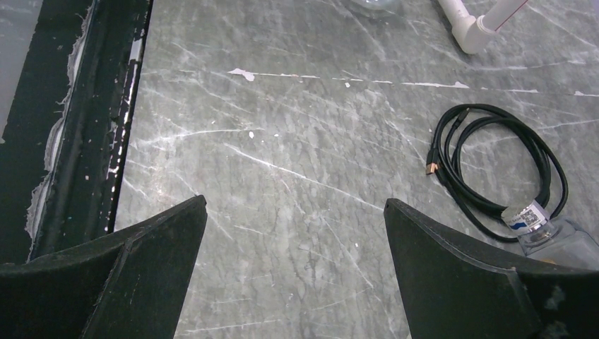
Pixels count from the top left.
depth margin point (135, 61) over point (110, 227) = 6.3 cm.
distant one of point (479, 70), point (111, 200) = Point (479, 70).
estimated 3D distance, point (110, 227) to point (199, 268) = 9.8 cm.
